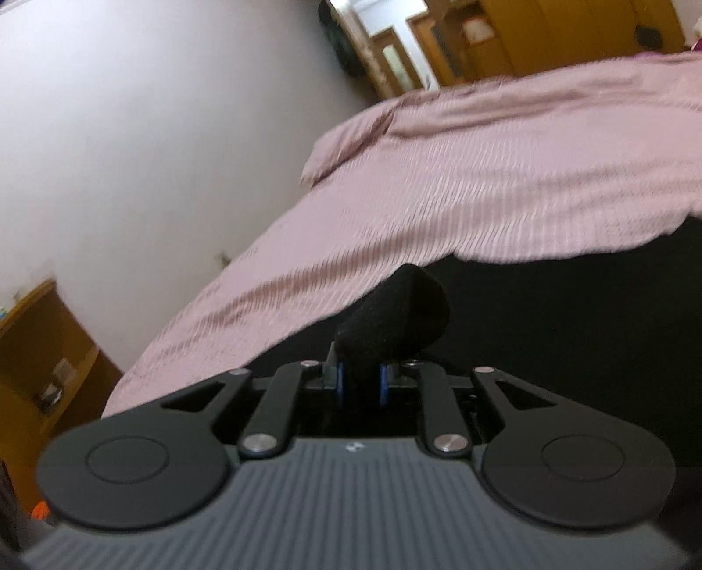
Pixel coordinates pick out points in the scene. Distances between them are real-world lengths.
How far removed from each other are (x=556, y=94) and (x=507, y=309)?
71.2cm

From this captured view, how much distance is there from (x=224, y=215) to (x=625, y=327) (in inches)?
72.76

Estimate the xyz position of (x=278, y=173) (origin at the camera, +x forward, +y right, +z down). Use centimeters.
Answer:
(202.6, -51.0, -65.9)

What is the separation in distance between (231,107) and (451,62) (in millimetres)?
2022

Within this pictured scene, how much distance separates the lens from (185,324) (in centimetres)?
57.2

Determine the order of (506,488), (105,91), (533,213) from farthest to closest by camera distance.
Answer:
(105,91), (533,213), (506,488)

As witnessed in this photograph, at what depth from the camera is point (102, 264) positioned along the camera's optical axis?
1.177m

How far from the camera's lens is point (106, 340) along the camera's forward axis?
1.170 metres

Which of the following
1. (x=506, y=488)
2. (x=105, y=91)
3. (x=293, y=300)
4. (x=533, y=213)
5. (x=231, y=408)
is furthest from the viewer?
(x=105, y=91)

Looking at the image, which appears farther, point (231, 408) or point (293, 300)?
point (293, 300)

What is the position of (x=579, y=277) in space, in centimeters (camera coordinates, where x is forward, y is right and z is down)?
(23.3, 19.1, 0.2)

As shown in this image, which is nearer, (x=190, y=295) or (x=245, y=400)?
(x=245, y=400)

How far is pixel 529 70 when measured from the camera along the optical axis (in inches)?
74.24

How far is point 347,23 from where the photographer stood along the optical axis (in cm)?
211.5

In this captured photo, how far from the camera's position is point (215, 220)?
1676 millimetres

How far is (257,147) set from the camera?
1.901 m

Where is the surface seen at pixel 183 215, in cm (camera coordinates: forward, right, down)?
(152.7, -90.8, -30.7)

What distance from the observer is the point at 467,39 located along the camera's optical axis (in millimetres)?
2143

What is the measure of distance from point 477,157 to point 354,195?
0.270 meters

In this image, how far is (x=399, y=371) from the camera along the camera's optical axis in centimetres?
10.2

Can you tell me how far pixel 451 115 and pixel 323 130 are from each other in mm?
1795

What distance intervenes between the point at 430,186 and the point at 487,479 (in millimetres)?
533

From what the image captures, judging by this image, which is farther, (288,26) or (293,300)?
(288,26)
